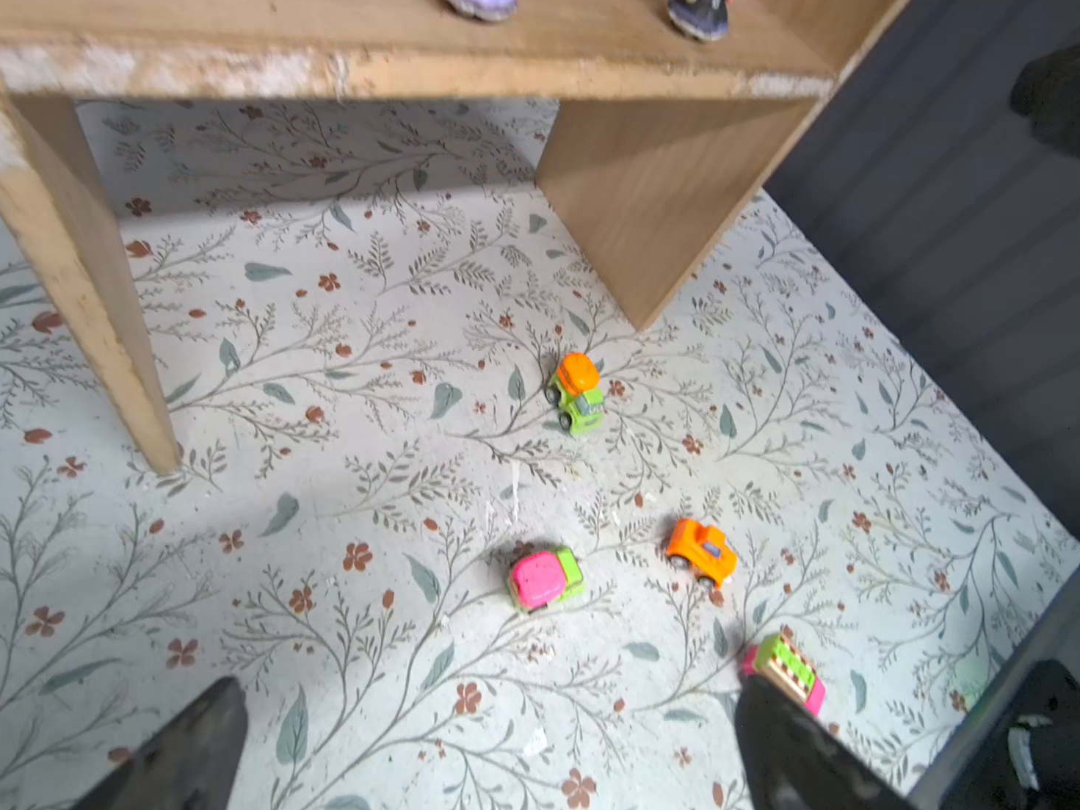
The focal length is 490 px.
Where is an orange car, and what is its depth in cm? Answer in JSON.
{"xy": [697, 551], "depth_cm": 33.5}
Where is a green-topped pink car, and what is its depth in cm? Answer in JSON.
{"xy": [545, 579], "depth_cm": 28.2}
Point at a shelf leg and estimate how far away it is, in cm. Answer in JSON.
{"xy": [653, 172], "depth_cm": 39.8}
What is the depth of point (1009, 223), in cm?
51.2
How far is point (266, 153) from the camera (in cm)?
42.6
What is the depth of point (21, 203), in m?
0.14
